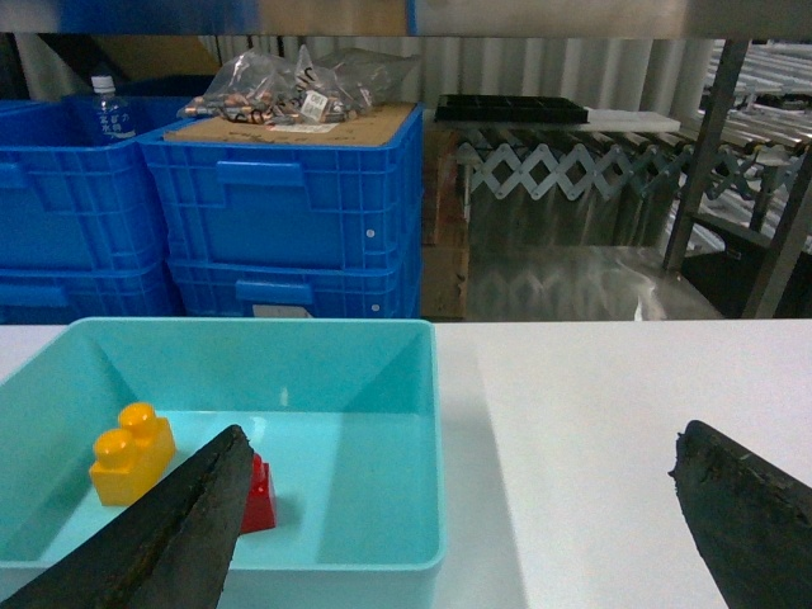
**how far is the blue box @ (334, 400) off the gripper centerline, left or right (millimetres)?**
About 86mm to the left, I think.

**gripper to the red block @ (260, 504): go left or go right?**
Left, judging by the image.

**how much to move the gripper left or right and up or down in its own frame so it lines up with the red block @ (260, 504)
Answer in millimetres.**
Shift 117mm to the left and 221mm down.

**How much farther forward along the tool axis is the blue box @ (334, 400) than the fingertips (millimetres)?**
Roughly 295mm ahead of the tips.

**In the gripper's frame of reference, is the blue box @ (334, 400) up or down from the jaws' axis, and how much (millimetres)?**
Move 236mm down.

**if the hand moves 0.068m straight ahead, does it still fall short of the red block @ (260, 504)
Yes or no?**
Yes.

